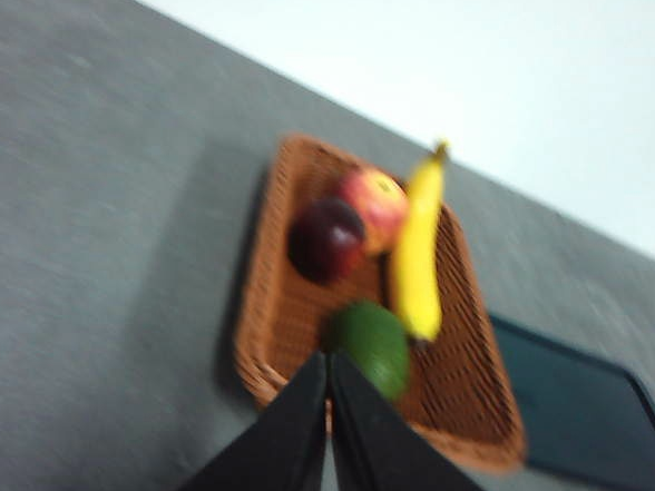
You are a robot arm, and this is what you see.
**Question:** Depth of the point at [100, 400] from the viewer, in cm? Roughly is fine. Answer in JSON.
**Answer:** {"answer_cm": 28}

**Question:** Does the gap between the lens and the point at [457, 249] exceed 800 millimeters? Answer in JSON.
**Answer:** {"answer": false}

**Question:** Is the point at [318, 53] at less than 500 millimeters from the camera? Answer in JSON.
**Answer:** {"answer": false}

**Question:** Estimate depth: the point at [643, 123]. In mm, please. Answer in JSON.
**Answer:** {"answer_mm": 747}

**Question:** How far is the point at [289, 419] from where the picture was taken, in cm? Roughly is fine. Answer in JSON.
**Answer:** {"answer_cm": 9}

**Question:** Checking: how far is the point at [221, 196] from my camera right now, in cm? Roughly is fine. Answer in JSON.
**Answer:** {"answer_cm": 45}

